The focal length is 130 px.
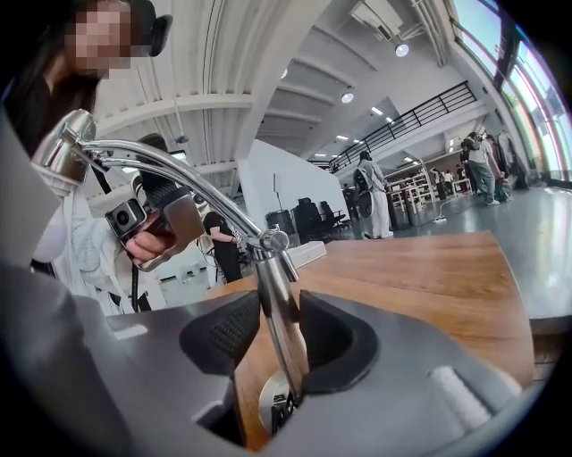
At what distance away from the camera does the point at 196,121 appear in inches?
63.27

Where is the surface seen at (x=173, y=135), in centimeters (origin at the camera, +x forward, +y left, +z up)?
(164.8, 185.0, 152.8)

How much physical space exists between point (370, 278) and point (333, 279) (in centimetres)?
13.8

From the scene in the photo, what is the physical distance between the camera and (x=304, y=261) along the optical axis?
28.97 inches

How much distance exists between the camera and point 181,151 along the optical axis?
176.1cm

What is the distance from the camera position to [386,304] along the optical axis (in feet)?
0.849

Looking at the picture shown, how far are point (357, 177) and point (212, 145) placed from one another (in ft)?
9.501

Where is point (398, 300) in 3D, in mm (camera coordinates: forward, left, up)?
(251, -288, -189)

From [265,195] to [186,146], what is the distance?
82.82 inches

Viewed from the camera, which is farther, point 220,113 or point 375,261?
point 220,113

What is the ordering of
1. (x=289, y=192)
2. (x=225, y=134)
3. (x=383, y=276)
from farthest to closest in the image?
1. (x=289, y=192)
2. (x=225, y=134)
3. (x=383, y=276)

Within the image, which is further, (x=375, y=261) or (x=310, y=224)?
(x=310, y=224)

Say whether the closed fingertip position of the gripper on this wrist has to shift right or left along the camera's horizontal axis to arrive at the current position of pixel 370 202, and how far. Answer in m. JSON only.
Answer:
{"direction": "right", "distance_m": 1.488}

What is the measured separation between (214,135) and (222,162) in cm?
108.8

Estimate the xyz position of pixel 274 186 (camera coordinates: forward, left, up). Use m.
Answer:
(2.825, 0.180, 0.823)

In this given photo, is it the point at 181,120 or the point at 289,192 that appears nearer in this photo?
the point at 181,120

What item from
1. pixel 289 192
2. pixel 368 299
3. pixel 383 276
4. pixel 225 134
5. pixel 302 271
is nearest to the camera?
pixel 368 299

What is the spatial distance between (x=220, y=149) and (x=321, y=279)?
3.186 meters

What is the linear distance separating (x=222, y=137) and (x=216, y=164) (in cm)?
101.3

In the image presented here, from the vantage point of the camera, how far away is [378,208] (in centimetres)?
200.9

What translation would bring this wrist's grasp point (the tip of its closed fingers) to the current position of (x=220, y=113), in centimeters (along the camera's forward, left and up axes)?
(154.5, 98.4, 181.5)

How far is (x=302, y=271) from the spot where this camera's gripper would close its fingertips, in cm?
58.5

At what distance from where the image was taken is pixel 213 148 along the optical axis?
8.031 feet

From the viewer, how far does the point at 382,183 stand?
1971 millimetres

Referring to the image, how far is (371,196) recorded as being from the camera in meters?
2.015

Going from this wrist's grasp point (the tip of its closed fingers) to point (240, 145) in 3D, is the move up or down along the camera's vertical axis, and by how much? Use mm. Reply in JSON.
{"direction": "up", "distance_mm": 1625}

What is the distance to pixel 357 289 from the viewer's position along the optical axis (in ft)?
1.213
